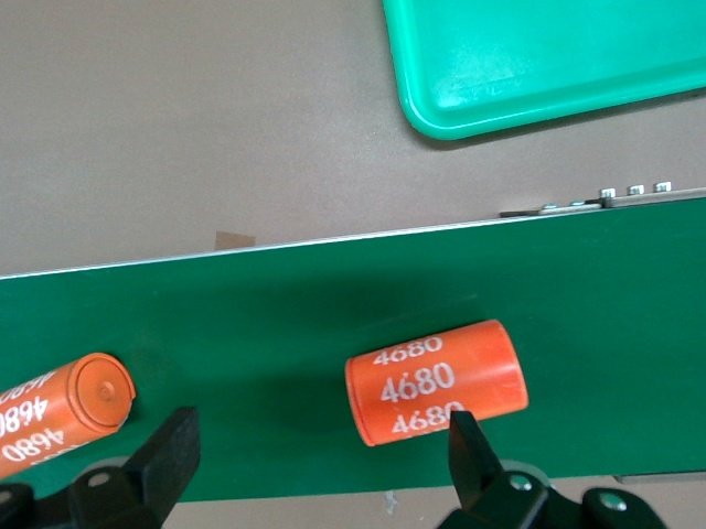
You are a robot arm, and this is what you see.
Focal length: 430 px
What's the distance between the gripper's fingertips and the green tray located at (483, 66)? -> Straight-line range from the fingertips to the green tray located at (483, 66): 9.6 inches.
Relative to the hand, does the orange cylinder located at (74, 405) fall on the left or right? -> To line up with the orange cylinder located at (74, 405), the gripper must shift left.
Along the gripper's pointing direction, would the orange cylinder located at (74, 405) lie beyond a 1 inch advance? -> yes
